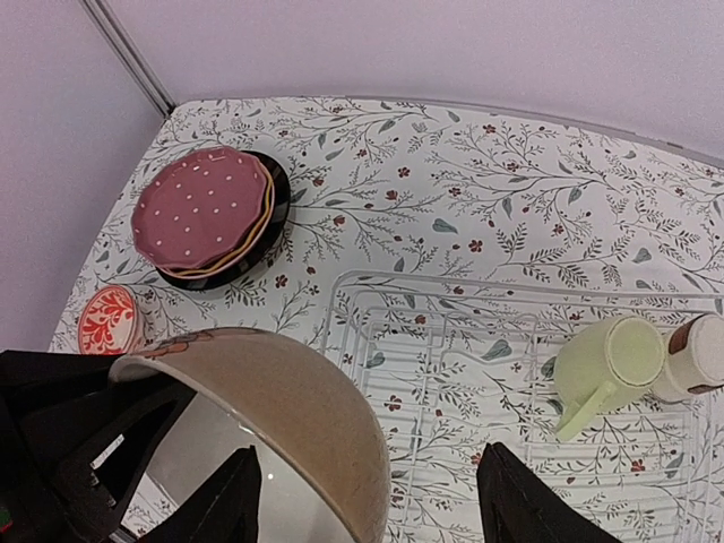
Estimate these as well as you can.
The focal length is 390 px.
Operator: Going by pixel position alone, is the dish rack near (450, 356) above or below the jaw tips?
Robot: above
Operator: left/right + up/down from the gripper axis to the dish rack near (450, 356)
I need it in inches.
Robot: right 3.6 / down 6.3
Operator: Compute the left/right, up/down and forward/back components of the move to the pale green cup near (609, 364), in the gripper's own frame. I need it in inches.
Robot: right 7.0 / down 3.0 / forward 4.8
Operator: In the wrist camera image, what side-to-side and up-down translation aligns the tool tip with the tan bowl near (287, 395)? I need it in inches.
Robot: left 0.8 / up 0.6
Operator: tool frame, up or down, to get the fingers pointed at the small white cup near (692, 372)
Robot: down
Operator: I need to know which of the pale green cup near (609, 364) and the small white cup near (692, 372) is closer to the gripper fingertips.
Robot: pale green cup
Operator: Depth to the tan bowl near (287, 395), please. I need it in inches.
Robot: 3.8
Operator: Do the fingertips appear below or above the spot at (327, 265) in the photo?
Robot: below
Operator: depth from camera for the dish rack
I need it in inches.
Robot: 15.3
